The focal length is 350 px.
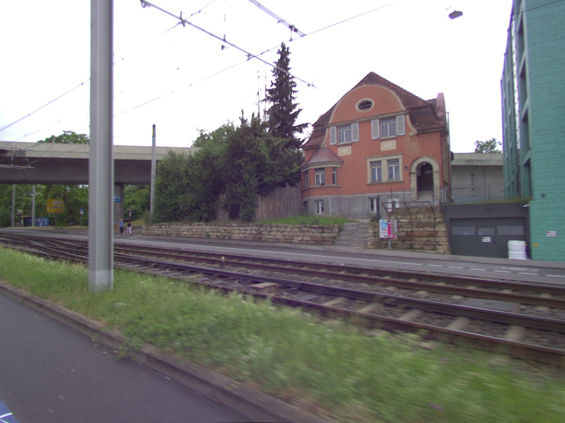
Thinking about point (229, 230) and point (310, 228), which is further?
point (229, 230)

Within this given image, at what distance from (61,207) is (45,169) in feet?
36.1

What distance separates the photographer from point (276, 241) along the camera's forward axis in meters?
25.0

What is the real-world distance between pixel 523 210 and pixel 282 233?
14.1 metres

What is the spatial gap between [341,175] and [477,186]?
34540 mm

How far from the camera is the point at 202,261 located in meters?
12.2

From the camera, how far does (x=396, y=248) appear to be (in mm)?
22559

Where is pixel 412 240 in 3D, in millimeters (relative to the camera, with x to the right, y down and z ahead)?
(7958, 1753, 22412)

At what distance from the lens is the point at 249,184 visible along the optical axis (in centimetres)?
2786

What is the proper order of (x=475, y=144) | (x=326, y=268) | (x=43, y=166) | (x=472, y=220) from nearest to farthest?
1. (x=326, y=268)
2. (x=472, y=220)
3. (x=43, y=166)
4. (x=475, y=144)

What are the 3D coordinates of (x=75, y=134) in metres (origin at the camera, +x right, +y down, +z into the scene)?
(-38.09, -13.86, 62.11)

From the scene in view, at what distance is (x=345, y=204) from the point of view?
1148 inches

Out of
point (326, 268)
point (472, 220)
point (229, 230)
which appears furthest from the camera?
point (229, 230)

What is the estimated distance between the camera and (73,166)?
43424mm

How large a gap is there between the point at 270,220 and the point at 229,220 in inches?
221

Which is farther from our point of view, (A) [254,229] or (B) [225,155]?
(B) [225,155]

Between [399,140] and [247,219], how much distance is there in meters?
13.0

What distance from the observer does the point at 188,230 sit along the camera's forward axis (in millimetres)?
31297

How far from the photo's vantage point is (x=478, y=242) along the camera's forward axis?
22094 millimetres

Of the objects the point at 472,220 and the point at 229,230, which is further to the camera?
the point at 229,230

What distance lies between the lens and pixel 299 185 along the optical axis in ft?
103

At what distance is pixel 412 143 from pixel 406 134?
79 centimetres

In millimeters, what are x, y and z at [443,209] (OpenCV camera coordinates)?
(9973, -106, 22775)
